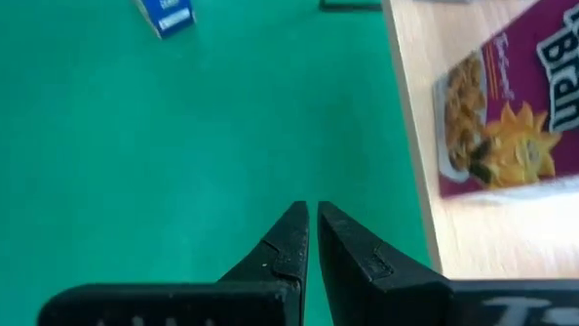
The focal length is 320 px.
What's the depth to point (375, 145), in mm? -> Roughly 346 millimetres from the viewpoint.
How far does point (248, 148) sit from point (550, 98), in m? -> Around 0.251 metres, point to point.
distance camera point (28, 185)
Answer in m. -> 0.287 metres, roughly.
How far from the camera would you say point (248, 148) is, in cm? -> Point (248, 148) sits about 32.4 centimetres away.
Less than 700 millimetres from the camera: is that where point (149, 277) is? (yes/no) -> yes
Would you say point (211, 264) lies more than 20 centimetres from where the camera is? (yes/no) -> yes
